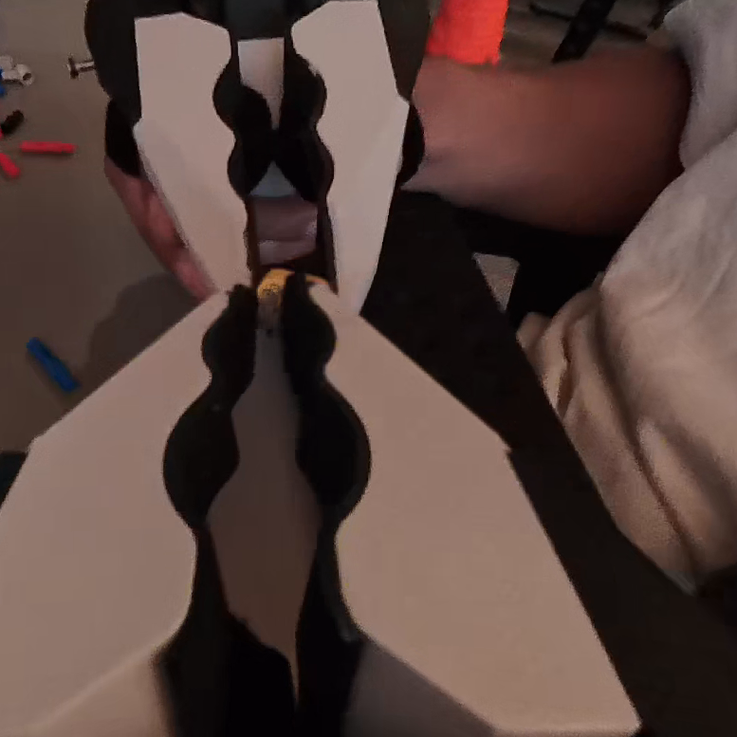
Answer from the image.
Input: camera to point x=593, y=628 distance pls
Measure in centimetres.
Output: 7.7 centimetres
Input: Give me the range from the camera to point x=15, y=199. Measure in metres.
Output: 0.307 metres
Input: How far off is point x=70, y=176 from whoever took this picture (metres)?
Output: 0.331 metres
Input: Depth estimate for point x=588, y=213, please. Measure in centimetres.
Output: 43.3 centimetres
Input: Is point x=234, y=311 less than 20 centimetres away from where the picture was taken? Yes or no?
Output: yes
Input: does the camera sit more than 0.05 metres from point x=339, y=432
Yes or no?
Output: yes
